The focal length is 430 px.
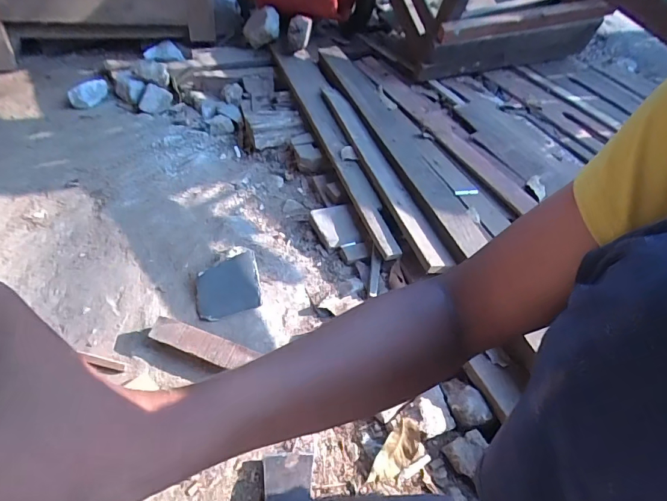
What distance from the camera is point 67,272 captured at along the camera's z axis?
34.12 inches

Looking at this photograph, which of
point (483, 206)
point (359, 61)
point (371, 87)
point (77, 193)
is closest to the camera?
point (483, 206)

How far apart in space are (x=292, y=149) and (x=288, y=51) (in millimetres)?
483

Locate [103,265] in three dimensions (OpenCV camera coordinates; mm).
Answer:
(-465, 30, 877)

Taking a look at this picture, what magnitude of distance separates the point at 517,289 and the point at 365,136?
2.705ft

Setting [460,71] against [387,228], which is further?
[460,71]

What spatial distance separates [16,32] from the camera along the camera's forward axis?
1452 millimetres

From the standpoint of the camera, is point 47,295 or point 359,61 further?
point 359,61

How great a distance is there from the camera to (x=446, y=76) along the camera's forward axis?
4.091 ft

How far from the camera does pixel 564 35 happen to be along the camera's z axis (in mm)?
1250

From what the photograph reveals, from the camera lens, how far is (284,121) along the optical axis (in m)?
1.174

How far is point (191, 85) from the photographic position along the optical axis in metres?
1.375

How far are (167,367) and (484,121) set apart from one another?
943 mm

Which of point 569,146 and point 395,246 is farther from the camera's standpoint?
point 569,146

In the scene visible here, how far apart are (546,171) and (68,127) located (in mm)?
1264

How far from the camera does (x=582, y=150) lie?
1054mm

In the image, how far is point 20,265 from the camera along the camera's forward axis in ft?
2.906

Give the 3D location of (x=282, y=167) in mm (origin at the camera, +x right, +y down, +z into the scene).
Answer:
(-129, -210, 1098)

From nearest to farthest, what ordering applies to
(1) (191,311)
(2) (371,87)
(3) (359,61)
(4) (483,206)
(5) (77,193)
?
1. (1) (191,311)
2. (4) (483,206)
3. (5) (77,193)
4. (2) (371,87)
5. (3) (359,61)

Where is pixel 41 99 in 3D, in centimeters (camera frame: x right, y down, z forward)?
(-96.8, -50.3, 143.7)

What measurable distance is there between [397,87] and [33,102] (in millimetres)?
1184

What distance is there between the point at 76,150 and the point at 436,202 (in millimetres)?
942

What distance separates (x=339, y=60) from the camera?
1.340 m
